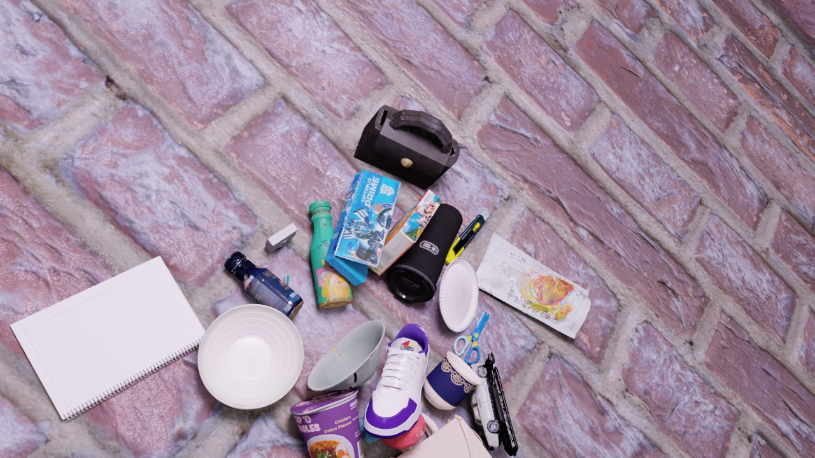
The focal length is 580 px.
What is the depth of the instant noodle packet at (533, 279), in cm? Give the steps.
Opposite edges: (483, 257), (587, 314)
Physical span ≈ 27.1 cm
Apparent span = sqrt((587 - 483)^2 + (314 - 257)^2) = 119 px
Depth = focal length * physical span / apparent span = 580 * 27.1 / 119 = 132.1 cm
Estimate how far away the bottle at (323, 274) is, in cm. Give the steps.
Opposite edges: (317, 200), (336, 308)
Physical span ≈ 21.4 cm
Apparent span = sqrt((336 - 317)^2 + (308 - 200)^2) = 110 px
Depth = focal length * physical span / apparent span = 580 * 21.4 / 110 = 112.8 cm
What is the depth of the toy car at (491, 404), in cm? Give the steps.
Opposite edges: (487, 354), (514, 456)
Physical span ≈ 20.8 cm
Apparent span = sqrt((514 - 487)^2 + (456 - 354)^2) = 106 px
Depth = focal length * physical span / apparent span = 580 * 20.8 / 106 = 113.8 cm
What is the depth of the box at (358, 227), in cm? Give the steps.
Opposite edges: (382, 175), (347, 280)
Physical span ≈ 21.8 cm
Apparent span = sqrt((382 - 347)^2 + (280 - 175)^2) = 111 px
Depth = focal length * physical span / apparent span = 580 * 21.8 / 111 = 113.9 cm
